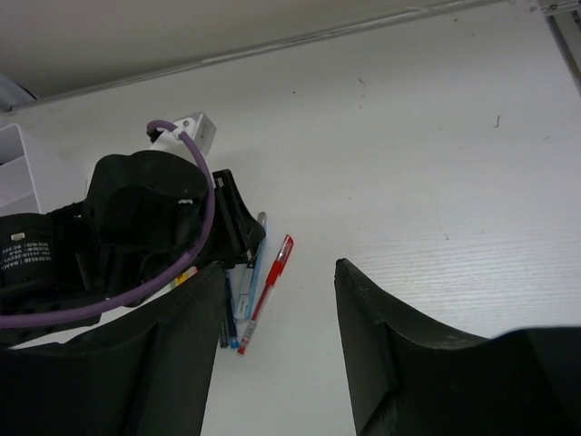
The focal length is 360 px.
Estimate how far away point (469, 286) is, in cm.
36.7
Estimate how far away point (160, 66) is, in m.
0.756
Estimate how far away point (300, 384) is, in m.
0.368
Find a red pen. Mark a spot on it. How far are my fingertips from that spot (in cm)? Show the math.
Where the fingertips would meet: at (279, 267), depth: about 14.9 cm
Red pen: at (283, 254), depth: about 43.8 cm
Ahead = object depth - fingertip depth = 43.8 - 14.9 = 28.9 cm
Right of the fingertips: about -0.5 cm
Down from the fingertips: about 2.2 cm
Distance = sqrt(ahead^2 + right^2 + down^2) = sqrt(28.9^2 + (-0.5)^2 + 2.2^2) = 29.0 cm
